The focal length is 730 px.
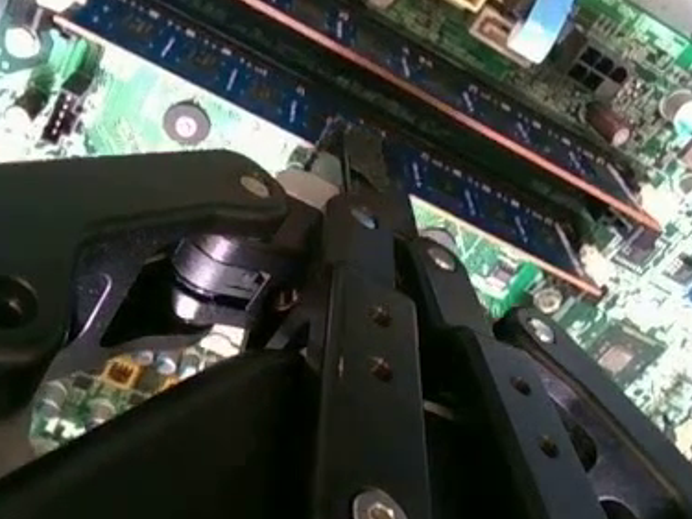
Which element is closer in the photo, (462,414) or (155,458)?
(155,458)

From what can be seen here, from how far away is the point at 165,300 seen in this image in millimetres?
107

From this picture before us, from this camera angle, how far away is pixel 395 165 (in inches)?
6.49

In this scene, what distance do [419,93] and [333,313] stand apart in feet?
0.219

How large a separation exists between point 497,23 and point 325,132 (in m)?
0.047

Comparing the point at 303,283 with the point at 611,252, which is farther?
the point at 611,252

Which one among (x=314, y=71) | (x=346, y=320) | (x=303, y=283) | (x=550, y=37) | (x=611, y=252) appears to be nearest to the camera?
(x=346, y=320)

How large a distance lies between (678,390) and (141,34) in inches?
7.66

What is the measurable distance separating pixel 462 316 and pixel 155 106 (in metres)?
0.108

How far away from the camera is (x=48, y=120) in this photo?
181mm

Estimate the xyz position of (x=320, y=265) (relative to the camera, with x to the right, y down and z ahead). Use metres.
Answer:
(-0.004, 0.001, 0.106)

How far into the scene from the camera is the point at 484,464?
0.084 m

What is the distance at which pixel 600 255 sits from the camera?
0.619 ft

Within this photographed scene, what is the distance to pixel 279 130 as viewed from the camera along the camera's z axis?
153 millimetres

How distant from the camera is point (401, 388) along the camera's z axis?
8.2 centimetres

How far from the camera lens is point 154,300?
4.16 inches

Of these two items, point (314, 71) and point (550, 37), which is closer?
point (550, 37)

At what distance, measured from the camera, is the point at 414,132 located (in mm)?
180

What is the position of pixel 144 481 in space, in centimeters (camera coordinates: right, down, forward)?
(-1.8, 1.9, 6.5)

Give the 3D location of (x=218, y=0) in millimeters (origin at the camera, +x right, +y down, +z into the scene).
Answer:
(-30, -60, 164)

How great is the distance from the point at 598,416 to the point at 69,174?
0.258ft

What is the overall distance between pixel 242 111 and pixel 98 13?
1.40 inches

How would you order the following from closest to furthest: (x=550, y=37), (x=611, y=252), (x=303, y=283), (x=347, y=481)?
1. (x=347, y=481)
2. (x=303, y=283)
3. (x=550, y=37)
4. (x=611, y=252)
